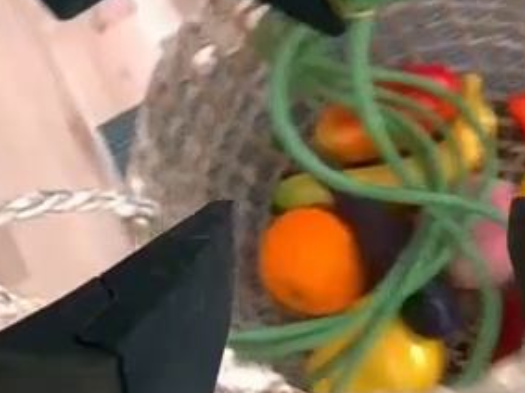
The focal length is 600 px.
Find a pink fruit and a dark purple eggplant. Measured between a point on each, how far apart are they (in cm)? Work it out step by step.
Pink fruit: at (488, 230), depth ≈ 39.4 cm
Dark purple eggplant: at (377, 221), depth ≈ 40.5 cm
Offset across the image ≈ 7.2 cm
Depth offset = 40.5 - 39.4 = 1.1 cm
Distance = √(offset across the image² + depth offset²) = √(7.2² + 1.1²) = 7.3 cm
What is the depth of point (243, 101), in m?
0.447
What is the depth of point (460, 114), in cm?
43.1
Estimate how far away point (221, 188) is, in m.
0.435
